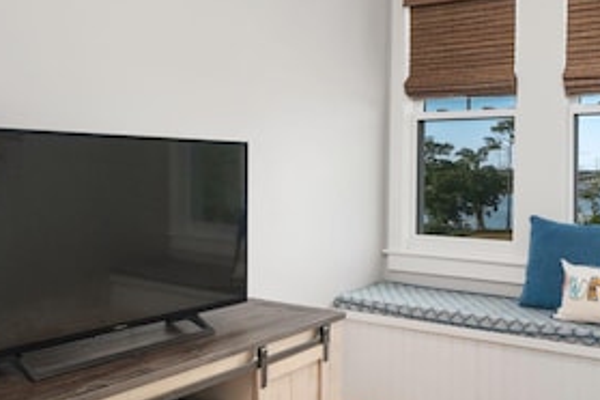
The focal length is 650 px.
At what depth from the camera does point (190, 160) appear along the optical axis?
86.5 inches

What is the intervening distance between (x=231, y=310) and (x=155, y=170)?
683 millimetres

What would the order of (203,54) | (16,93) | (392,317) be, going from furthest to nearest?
1. (392,317)
2. (203,54)
3. (16,93)

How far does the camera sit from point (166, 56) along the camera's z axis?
8.34 feet

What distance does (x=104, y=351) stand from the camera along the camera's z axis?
78.1 inches

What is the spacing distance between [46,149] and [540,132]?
2243 millimetres

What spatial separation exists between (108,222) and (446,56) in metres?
2.12

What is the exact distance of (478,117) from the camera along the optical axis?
3377mm

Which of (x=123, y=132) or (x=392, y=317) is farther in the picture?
(x=392, y=317)

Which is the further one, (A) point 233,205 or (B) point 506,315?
(B) point 506,315

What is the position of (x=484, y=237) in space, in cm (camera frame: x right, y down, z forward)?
(99, 20, 336)

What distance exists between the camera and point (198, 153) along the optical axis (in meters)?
2.22

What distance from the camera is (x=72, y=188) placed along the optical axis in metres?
1.89

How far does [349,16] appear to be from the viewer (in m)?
3.40

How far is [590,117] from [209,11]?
184cm

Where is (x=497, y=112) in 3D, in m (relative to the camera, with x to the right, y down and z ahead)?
(1.05, -0.46, 3.30)

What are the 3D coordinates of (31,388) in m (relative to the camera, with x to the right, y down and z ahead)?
(-0.62, 0.44, 1.73)

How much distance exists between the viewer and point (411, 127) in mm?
3633

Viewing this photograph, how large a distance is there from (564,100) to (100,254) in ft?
7.26

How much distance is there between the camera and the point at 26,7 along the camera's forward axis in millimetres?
2161

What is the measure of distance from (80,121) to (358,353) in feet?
5.76

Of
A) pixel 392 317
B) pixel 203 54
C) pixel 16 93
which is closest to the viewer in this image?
pixel 16 93

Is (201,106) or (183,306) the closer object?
(183,306)
